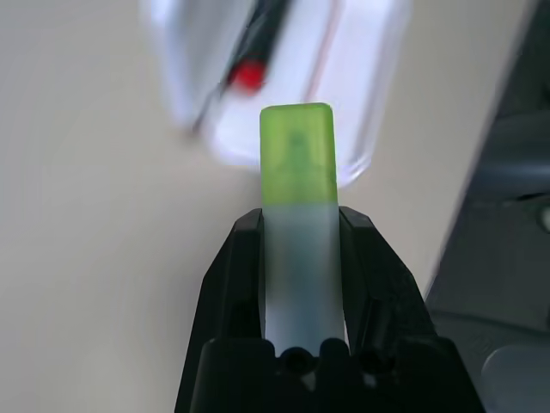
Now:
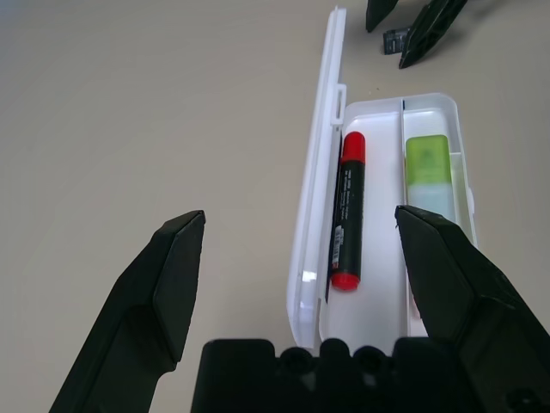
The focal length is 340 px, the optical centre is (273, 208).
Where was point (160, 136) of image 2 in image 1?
out of view
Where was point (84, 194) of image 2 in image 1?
out of view
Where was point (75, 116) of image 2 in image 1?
out of view
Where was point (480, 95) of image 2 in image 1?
out of view
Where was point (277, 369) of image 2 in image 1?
on the gripper
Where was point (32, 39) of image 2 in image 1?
out of view
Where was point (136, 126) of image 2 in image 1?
out of view
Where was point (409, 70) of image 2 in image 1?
out of view
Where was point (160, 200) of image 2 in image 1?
out of view
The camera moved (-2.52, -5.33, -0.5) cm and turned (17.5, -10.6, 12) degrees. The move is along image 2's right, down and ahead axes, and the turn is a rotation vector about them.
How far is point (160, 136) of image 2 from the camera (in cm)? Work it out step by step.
In image 1: out of view, so can't triangulate
Depth ≈ 35.6 cm
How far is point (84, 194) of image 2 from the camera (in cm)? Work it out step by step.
In image 1: out of view, so can't triangulate
Depth ≈ 33.9 cm
